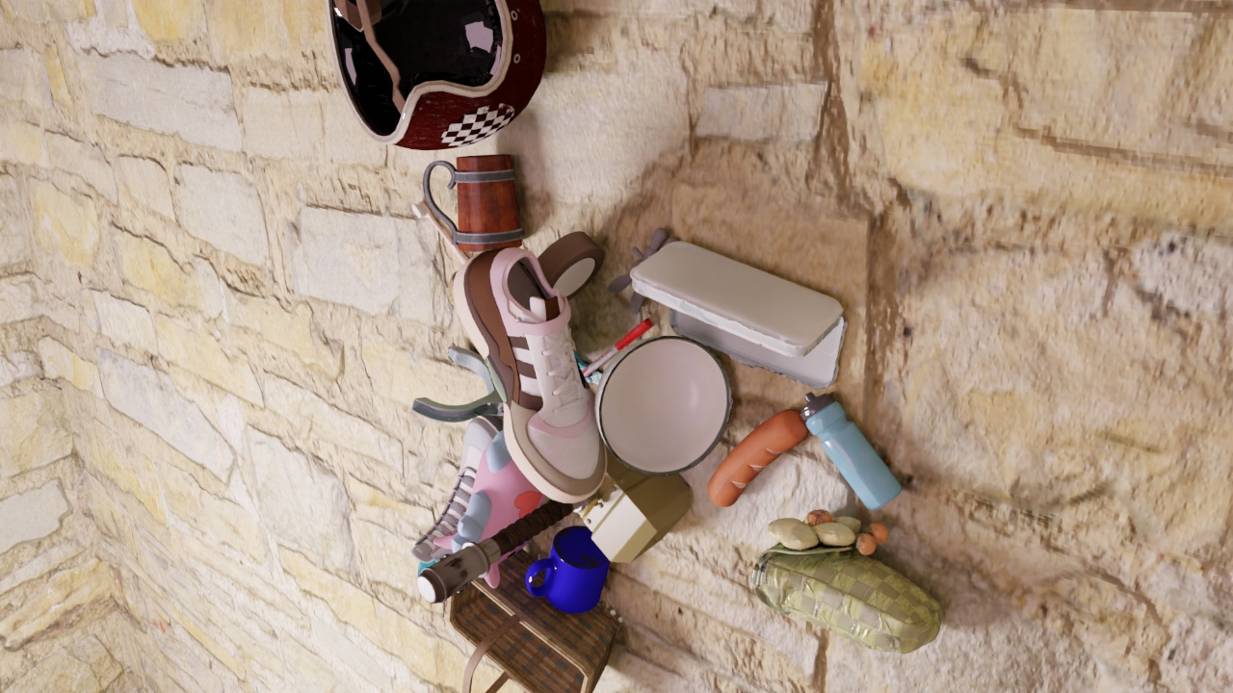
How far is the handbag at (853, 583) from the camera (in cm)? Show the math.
Edges: (760, 556), (940, 629)
Physical size parallel to the image plane ≈ 19.6 cm
Size in pixels = √((940 − 760)² + (629 − 556)²) = 194 px
Focal length ≈ 880 px
Distance from the camera = focal length × physical size ÷ size in pixels = 880 × 19.6 ÷ 194 = 88.9 cm
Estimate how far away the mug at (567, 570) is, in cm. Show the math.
Edges: (588, 529), (533, 596)
Physical size parallel to the image plane ≈ 11.5 cm
Size in pixels = √((588 − 533)² + (596 − 529)²) = 87 px
Distance from the camera = focal length × physical size ÷ size in pixels = 880 × 11.5 ÷ 87 = 116.3 cm
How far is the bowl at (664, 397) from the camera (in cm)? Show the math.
Edges: (595, 403), (733, 403)
Physical size parallel to the image plane ≈ 15.1 cm
Size in pixels = 733 − 595 = 138 px
Distance from the camera = focal length × physical size ÷ size in pixels = 880 × 15.1 ÷ 138 = 96.3 cm
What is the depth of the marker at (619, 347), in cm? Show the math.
Edges: (583, 376), (651, 320)
Physical size parallel to the image plane ≈ 10.6 cm
Size in pixels = √((651 − 583)² + (376 − 320)²) = 88 px
Distance from the camera = focal length × physical size ÷ size in pixels = 880 × 10.6 ÷ 88 = 106.0 cm
